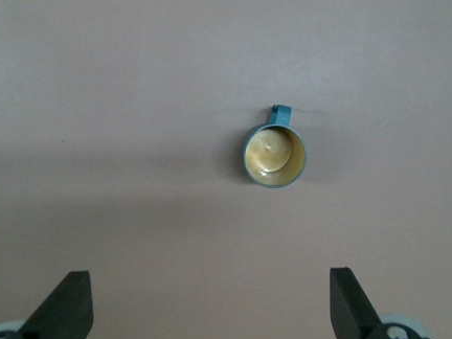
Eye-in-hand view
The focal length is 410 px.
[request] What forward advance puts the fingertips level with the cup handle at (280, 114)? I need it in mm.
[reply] 420 mm more.
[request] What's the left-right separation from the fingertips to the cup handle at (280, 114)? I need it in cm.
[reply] Something like 7.3 cm to the right.
